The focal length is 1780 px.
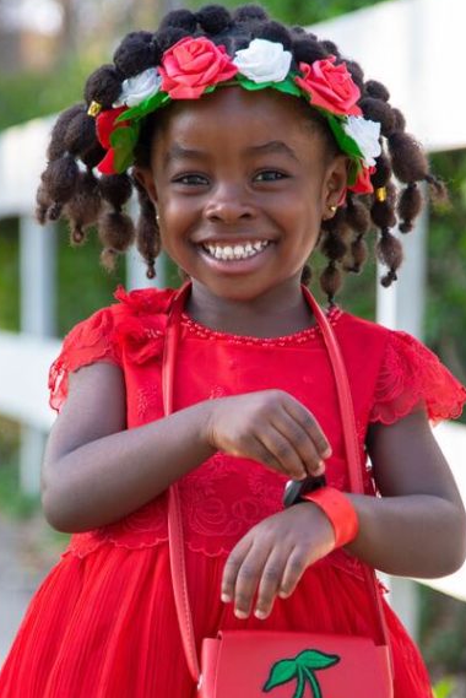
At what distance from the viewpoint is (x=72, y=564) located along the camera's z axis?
2.50 meters

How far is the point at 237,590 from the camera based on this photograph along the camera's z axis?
214cm

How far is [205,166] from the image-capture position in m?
2.41

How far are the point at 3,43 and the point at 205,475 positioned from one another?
1842cm

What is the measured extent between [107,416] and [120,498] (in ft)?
0.56

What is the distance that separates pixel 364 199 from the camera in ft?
9.27

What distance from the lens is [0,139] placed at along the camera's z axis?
350 inches

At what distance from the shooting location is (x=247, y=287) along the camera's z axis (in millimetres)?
2443

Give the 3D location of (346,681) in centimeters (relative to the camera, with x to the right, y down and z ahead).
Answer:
(14, 42, 224)

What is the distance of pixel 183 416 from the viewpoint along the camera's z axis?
2287mm

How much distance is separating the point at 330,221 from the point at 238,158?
446mm

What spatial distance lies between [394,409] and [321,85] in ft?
1.50

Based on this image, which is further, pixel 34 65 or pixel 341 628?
pixel 34 65

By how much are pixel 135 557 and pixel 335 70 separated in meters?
0.71

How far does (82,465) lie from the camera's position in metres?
2.38

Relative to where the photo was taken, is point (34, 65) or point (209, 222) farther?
point (34, 65)

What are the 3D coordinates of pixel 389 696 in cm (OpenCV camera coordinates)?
(20, 44, 226)

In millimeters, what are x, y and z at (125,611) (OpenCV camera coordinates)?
(-143, 351, 2371)

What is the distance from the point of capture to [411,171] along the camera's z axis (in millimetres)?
2759

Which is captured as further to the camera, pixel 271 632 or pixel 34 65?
pixel 34 65

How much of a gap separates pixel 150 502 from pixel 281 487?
179mm
